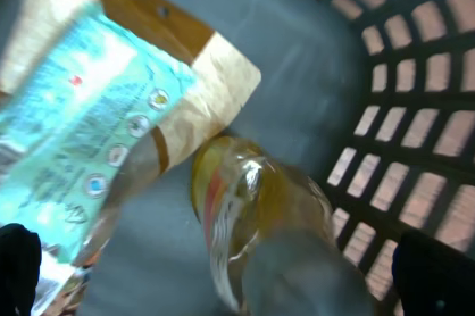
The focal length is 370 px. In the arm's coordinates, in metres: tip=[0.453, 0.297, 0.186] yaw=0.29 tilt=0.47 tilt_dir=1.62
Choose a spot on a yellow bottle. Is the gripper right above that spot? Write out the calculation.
Yellow bottle: at (284, 275)
Spot straight below the gripper: (181, 165)
Gap right in the picture: about 0.019 m
Gap up in the picture: about -0.006 m
Picture right, in the arm's axes = (cos(yaw), sin(yaw)) = (cos(0.29), sin(0.29)) = (0.958, 0.286)
Picture up, in the arm's axes = (-sin(yaw), cos(yaw)) = (-0.286, 0.958)
Move = gap right * picture right + gap up * picture up = 0.019 * (0.958, 0.286) + (-0.006) * (-0.286, 0.958) = (0.020, 0.000) m
Goal = tip + move = (0.453, 0.297) + (0.020, 0.000) = (0.473, 0.297) m
Length of the move = sqrt(0.020^2 + 0.000^2) = 0.02000 m
Lined up (within 0.02 m)? 0.02000 >= 0.02, so no
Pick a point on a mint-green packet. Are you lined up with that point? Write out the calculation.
Mint-green packet: at (34, 169)
Spot straight below the gripper: (181, 165)
Gap right in the picture: about -0.077 m
Gap up in the picture: about 0.005 m
Picture right, in the arm's axes = (cos(yaw), sin(yaw)) = (cos(0.29), sin(0.29)) = (0.958, 0.286)
Picture up, in the arm's axes = (-sin(yaw), cos(yaw)) = (-0.286, 0.958)
Move = gap right * picture right + gap up * picture up = -0.077 * (0.958, 0.286) + 0.005 * (-0.286, 0.958) = (-0.075, -0.017) m
Goal = tip + move = (0.453, 0.297) + (-0.075, -0.017) = (0.378, 0.280) m
Length of the move = sqrt((-0.075)^2 + (-0.017)^2) = 0.077 m
Lined up (within 0.02 m)? 0.077 >= 0.02, so no
